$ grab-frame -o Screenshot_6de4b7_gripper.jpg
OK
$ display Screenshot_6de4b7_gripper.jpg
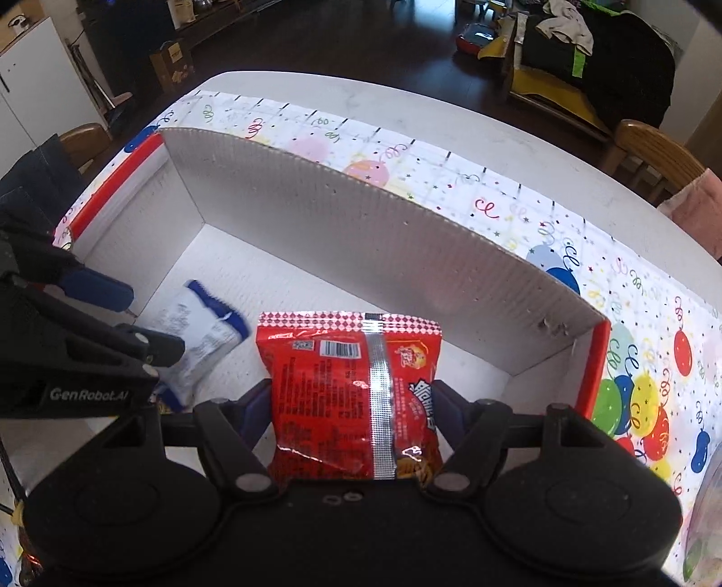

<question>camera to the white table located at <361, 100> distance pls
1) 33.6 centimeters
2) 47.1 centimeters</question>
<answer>1)</answer>
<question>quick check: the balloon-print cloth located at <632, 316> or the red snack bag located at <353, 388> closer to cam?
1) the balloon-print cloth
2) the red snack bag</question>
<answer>2)</answer>
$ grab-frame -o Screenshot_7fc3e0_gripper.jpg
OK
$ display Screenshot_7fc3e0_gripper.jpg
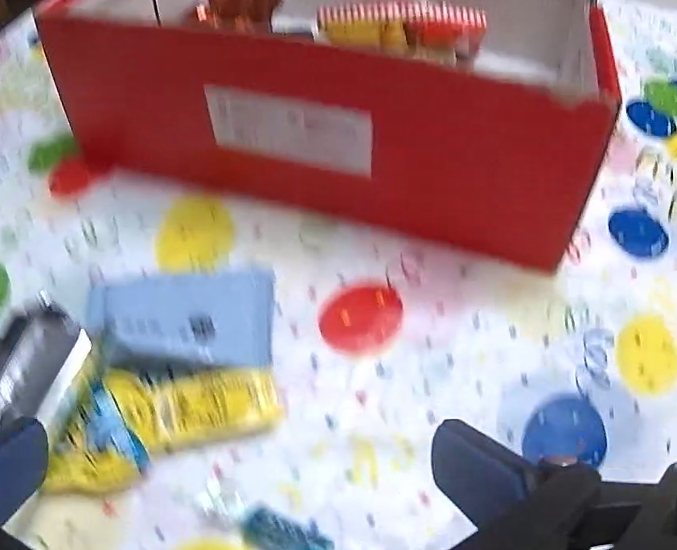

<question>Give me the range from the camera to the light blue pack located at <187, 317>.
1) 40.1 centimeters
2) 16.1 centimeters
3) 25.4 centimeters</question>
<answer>3)</answer>
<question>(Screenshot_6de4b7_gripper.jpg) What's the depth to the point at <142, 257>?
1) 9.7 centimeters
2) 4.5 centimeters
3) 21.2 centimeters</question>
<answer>3)</answer>
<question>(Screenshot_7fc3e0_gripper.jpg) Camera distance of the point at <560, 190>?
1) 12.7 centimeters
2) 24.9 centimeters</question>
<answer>2)</answer>
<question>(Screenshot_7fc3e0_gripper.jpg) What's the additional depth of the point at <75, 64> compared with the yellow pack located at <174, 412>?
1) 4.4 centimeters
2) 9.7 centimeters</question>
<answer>1)</answer>
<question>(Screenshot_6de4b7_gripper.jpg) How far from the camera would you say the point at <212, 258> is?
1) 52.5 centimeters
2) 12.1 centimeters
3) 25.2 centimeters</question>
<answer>3)</answer>
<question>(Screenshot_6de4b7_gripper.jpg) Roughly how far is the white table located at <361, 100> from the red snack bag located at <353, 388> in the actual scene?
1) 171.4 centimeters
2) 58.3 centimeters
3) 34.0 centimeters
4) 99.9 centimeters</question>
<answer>3)</answer>
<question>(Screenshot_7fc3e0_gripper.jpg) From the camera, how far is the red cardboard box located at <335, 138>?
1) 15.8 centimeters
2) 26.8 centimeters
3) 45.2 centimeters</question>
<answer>2)</answer>
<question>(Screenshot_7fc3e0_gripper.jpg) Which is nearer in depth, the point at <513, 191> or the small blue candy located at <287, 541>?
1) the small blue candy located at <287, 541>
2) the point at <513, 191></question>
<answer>1)</answer>
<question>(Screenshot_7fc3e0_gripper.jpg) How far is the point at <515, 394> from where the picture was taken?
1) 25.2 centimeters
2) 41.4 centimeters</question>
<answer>1)</answer>
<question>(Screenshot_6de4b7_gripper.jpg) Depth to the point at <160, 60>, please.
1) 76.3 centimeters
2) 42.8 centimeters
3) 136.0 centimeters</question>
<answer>3)</answer>
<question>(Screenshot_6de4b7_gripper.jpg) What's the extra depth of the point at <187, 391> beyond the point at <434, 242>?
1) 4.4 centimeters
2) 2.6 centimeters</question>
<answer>1)</answer>
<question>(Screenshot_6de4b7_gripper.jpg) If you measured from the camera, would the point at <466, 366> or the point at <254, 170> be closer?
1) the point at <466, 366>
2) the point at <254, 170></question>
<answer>2)</answer>
